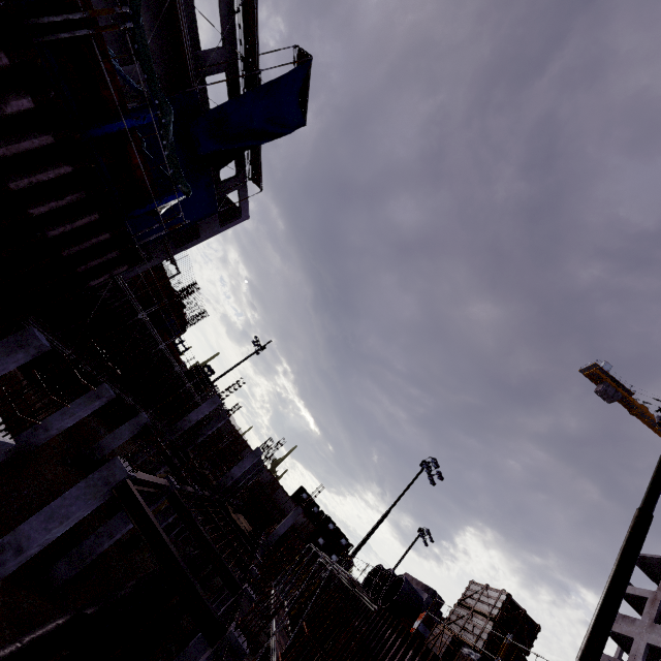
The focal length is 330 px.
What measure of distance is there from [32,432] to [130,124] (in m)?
13.1

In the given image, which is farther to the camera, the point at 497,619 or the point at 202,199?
the point at 202,199

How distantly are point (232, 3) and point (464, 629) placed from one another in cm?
2820

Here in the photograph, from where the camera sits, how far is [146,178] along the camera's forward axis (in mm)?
6719

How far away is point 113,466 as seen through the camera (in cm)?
860

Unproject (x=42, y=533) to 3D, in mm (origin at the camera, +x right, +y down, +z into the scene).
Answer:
(-6738, 4754, 7742)

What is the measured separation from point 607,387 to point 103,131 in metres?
65.4

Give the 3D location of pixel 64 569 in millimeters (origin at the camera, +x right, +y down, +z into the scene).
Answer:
(-9053, 8139, 11250)

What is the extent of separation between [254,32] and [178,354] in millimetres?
23836

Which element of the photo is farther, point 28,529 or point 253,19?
point 253,19

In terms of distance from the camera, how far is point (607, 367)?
5122cm

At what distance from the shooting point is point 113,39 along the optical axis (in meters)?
17.7

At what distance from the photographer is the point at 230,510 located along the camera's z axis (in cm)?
2617

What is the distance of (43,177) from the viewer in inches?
205

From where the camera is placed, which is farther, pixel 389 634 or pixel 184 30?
pixel 184 30

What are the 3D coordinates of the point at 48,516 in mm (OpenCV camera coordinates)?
(-6754, 4457, 7902)

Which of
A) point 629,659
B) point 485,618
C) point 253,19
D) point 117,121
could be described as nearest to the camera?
point 117,121

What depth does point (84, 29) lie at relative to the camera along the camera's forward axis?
4.66 meters

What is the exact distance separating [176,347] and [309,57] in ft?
81.0

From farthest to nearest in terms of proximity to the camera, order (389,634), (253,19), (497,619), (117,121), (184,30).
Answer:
(253,19) > (184,30) > (389,634) > (497,619) > (117,121)

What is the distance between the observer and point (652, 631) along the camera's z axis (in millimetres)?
28516

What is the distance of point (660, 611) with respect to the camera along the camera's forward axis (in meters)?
29.5

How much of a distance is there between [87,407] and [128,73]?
1565 centimetres
